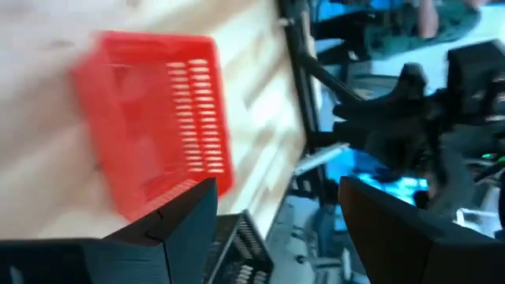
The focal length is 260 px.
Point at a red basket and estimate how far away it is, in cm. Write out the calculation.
Pixel: (147, 79)
Edge pixels: (91, 134), (222, 97)
Size in the image = √((222 − 91)² + (134 − 97)²) = 136 px
Actual size ≈ 11.7 cm
Distance = focal length × actual size ÷ size in the image = 260 × 11.7 ÷ 136 = 22.4 cm
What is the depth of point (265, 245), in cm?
35.8
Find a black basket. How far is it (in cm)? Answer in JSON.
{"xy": [239, 260], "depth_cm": 40.2}
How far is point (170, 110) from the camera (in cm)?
26.8
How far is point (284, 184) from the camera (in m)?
0.567
